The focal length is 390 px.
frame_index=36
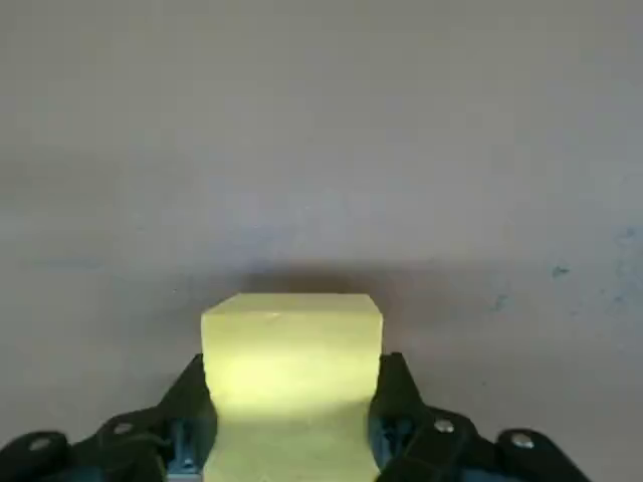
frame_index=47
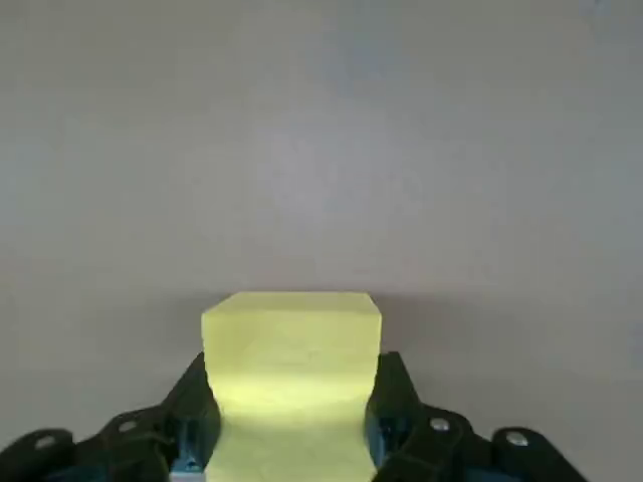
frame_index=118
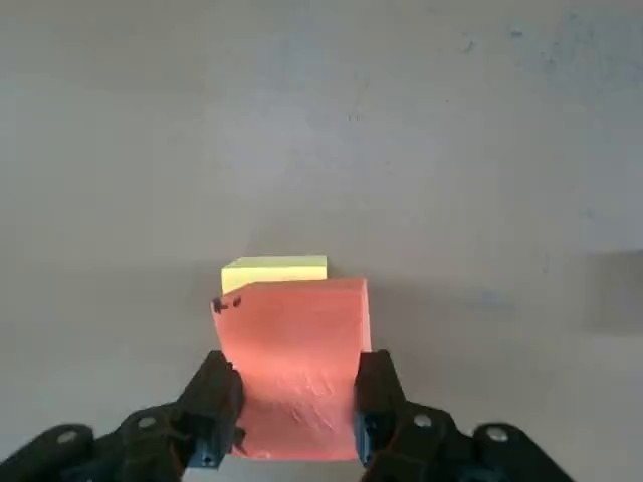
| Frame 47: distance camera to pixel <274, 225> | 20.5 centimeters |
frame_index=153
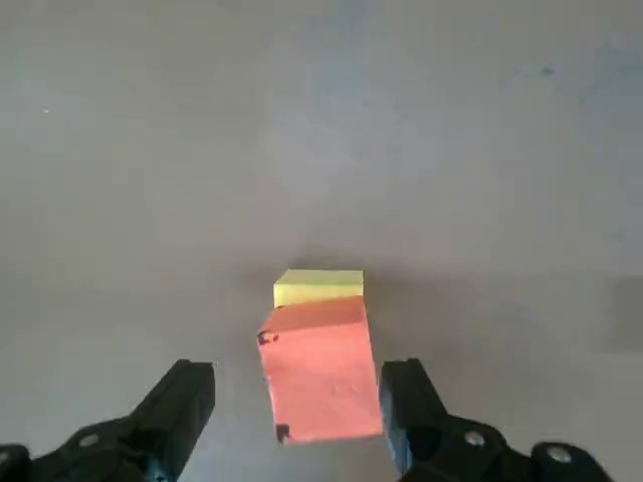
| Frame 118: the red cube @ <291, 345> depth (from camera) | 12.1 centimeters |
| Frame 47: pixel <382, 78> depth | 20.4 centimeters |
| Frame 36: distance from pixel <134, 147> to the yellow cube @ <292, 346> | 13.0 centimeters |
